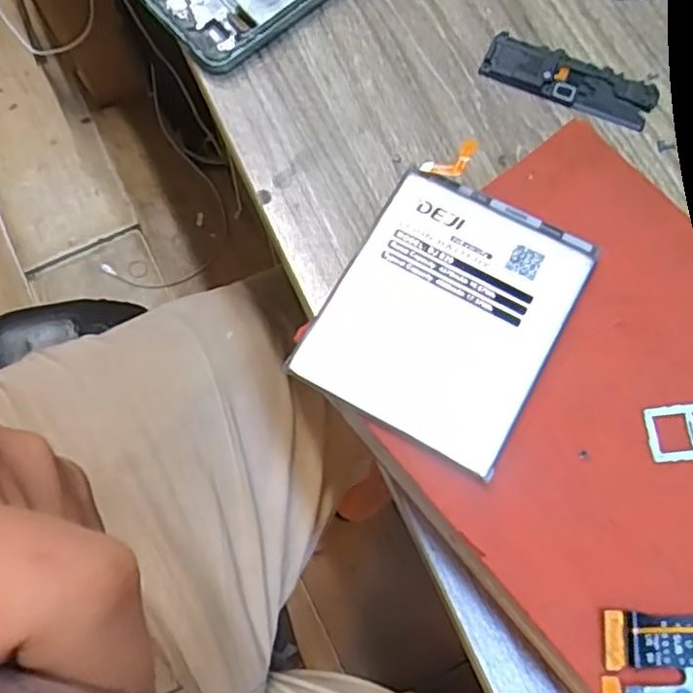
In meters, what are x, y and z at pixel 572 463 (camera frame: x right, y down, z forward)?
(0.060, 0.031, 0.179)

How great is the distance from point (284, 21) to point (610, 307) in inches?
6.70

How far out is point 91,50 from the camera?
38.83 inches

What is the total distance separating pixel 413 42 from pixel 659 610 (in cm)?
21.7

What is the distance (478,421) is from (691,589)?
6.7 centimetres

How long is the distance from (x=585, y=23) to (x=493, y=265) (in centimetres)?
14.2

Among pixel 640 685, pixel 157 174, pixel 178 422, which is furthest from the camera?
pixel 157 174

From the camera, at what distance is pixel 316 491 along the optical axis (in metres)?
0.423

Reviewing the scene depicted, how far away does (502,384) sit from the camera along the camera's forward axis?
183 millimetres

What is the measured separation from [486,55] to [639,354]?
5.39 inches

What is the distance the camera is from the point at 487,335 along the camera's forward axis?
18.7cm

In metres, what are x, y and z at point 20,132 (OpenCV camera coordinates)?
(-0.535, -0.351, 1.117)

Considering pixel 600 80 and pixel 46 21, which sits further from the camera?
pixel 46 21

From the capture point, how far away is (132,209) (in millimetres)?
1059

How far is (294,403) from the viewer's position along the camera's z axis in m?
0.413

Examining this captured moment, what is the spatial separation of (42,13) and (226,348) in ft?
2.552

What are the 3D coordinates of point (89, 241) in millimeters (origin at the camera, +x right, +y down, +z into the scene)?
(-396, -162, 1049)

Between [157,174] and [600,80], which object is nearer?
[600,80]

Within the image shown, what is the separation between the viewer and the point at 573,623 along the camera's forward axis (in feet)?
0.553

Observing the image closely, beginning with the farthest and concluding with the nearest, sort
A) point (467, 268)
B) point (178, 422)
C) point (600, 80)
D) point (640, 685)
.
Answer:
point (178, 422), point (600, 80), point (467, 268), point (640, 685)

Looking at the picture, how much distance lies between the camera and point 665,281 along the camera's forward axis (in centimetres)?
19.8

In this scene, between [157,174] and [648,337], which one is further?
[157,174]

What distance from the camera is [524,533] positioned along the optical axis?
174 mm
